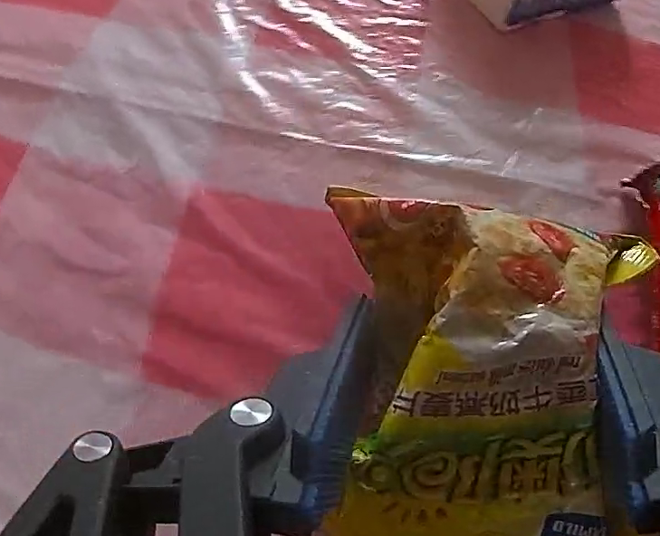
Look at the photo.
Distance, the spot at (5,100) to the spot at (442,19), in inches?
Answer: 6.1 inches
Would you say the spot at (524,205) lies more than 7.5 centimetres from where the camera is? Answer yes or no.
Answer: Yes
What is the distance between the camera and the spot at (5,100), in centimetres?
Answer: 15.4 centimetres
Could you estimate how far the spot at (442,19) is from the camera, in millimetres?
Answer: 182 millimetres
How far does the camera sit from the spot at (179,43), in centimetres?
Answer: 16.8 centimetres
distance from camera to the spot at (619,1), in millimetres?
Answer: 200 millimetres
